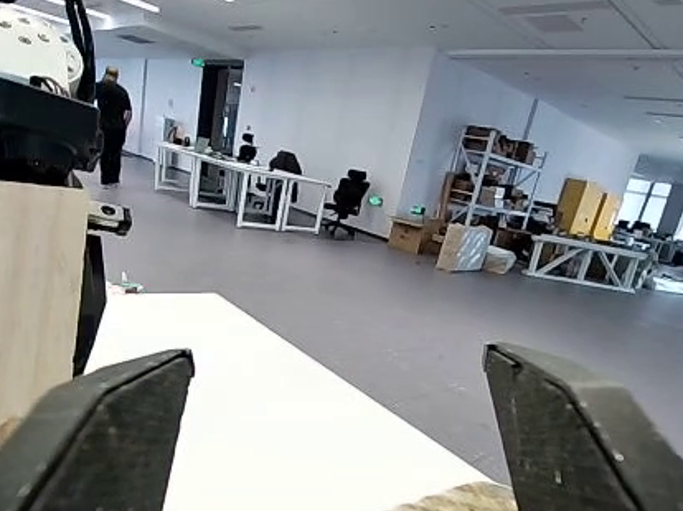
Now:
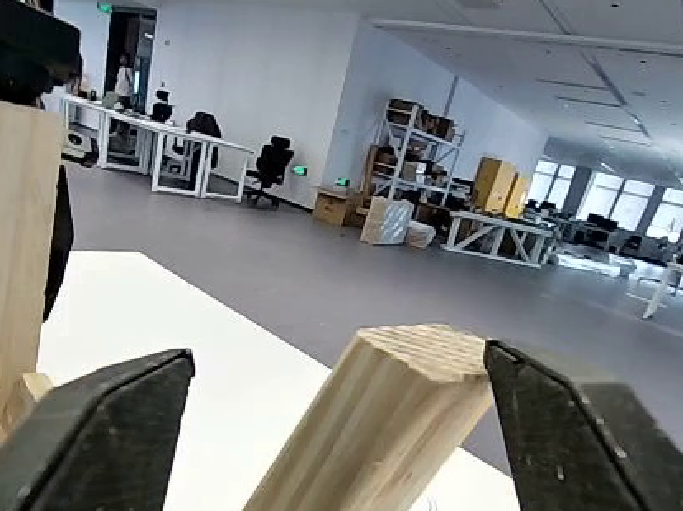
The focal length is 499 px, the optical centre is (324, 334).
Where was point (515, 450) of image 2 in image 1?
on the gripper
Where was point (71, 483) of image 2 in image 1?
on the gripper
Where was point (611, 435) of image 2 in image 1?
on the gripper
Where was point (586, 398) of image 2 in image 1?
on the gripper
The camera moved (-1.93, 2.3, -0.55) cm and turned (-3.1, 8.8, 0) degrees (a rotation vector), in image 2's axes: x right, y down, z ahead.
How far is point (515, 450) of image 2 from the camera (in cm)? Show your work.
Same point in image 1: it moves with the camera, so can't triangulate
Depth ≈ 9.2 cm
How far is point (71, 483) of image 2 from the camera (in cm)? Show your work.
Same point in image 1: it moves with the camera, so can't triangulate
Depth ≈ 6.1 cm
